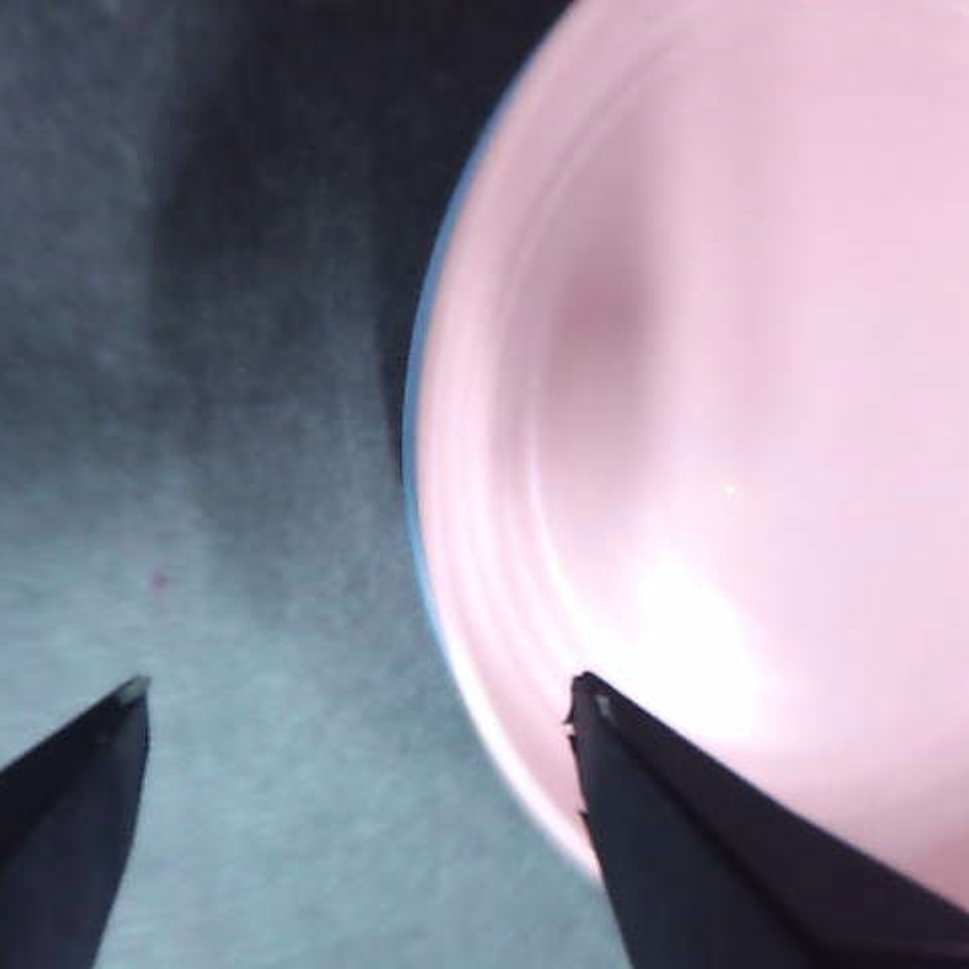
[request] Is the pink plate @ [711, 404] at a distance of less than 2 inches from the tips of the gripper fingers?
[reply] Nope
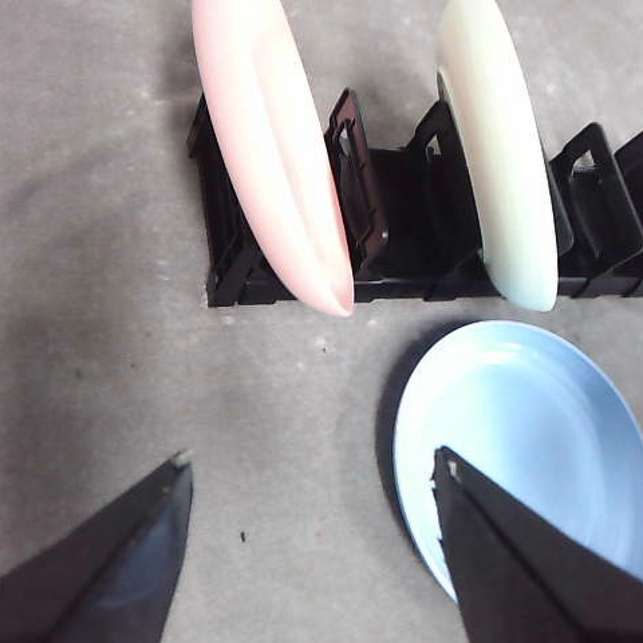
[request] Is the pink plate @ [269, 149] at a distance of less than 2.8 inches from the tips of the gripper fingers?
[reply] Nope
